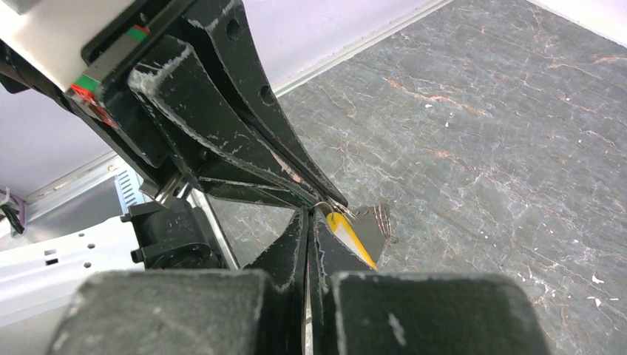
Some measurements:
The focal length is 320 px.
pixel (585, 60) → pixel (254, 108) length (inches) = 25
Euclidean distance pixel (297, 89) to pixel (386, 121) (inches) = 7
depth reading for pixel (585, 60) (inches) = 20
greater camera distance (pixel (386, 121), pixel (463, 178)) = pixel (386, 121)
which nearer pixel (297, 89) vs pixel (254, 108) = pixel (254, 108)
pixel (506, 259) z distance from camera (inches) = 15
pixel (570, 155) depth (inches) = 17
